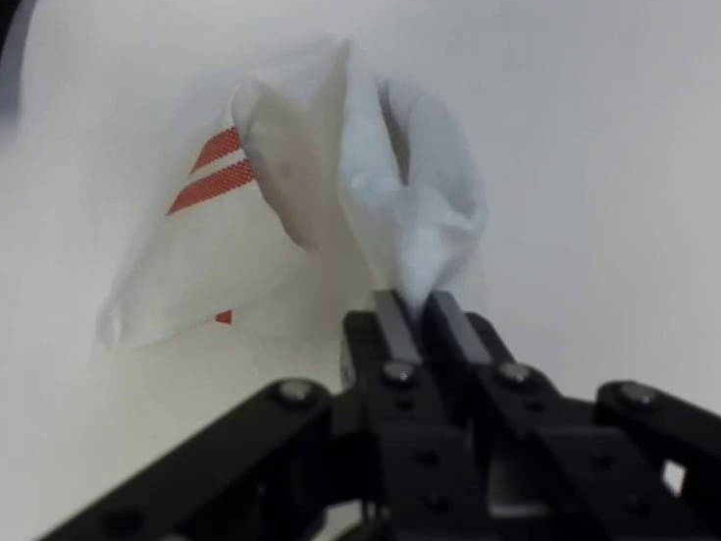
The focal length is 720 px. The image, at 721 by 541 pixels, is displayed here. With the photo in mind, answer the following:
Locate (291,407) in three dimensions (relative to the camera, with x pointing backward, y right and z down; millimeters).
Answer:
(-116, -11, 22)

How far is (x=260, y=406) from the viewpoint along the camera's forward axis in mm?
116

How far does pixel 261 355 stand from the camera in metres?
0.393

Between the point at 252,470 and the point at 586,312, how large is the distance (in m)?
0.311

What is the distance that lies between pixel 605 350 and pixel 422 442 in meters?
0.311

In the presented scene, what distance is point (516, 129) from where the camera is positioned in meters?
0.351

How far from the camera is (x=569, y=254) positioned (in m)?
0.372

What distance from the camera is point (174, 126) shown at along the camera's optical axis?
354mm

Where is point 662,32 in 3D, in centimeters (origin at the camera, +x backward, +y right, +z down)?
(-33.6, 13.3, -10.5)

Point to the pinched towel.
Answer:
(369, 172)

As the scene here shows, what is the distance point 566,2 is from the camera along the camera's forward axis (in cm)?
33.2

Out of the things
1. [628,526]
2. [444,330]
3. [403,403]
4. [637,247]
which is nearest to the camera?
[628,526]

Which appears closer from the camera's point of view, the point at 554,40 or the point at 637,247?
the point at 554,40

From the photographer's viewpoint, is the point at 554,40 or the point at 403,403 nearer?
the point at 403,403

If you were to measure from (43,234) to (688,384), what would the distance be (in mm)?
349

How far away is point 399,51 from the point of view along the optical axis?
1.118 feet

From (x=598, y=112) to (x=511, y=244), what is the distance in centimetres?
7.4

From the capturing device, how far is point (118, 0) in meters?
0.337
